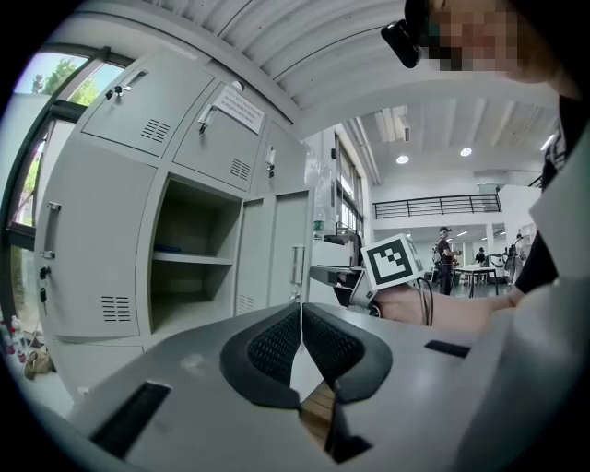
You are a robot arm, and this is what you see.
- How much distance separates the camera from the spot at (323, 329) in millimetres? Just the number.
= 79
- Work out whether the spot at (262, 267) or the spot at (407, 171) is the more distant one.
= spot at (407, 171)
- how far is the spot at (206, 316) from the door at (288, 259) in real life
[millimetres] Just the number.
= 367
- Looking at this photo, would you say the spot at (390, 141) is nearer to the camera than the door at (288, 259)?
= no
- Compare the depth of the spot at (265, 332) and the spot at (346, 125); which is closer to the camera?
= spot at (265, 332)
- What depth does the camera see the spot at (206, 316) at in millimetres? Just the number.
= 391
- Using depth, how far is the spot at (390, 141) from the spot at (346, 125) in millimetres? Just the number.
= 1967
